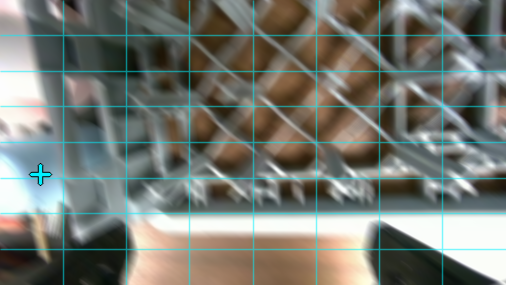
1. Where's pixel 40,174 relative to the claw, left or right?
Left.
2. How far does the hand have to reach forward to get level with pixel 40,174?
9.2 centimetres.
